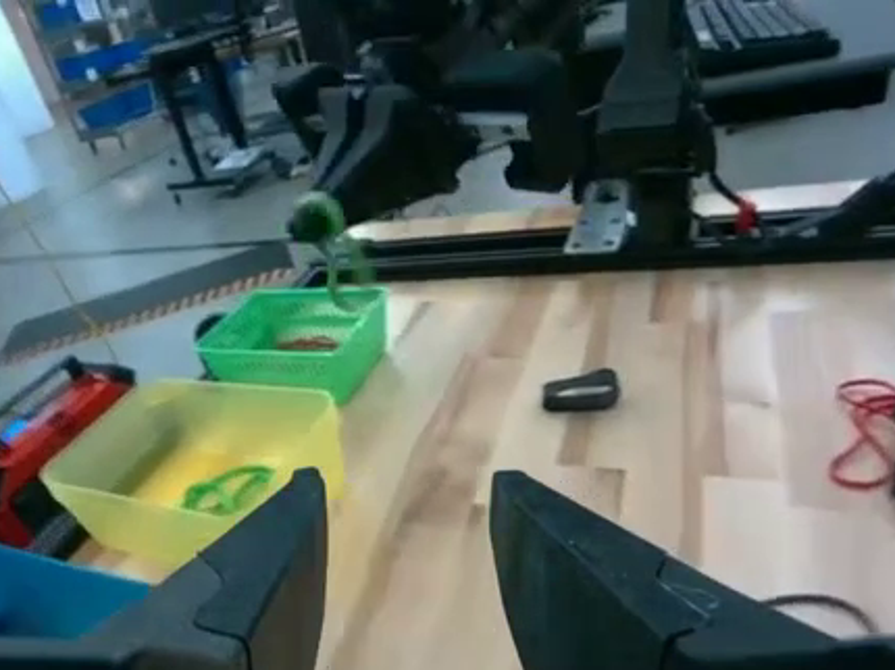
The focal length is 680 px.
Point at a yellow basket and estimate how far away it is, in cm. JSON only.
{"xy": [188, 429], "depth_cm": 55.6}
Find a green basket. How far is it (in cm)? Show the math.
Position in the image: (282, 315)
Edge pixels: (198, 346), (384, 346)
Size in the image = 384 − 198 = 186 px
True size ≈ 16.5 cm
Distance = focal length × true size / size in the image = 680 × 16.5 / 186 = 60.3 cm
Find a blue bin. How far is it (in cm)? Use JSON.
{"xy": [3, 591], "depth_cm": 42.2}
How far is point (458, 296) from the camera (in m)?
0.68
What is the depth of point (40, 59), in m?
5.54
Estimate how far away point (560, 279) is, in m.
0.65
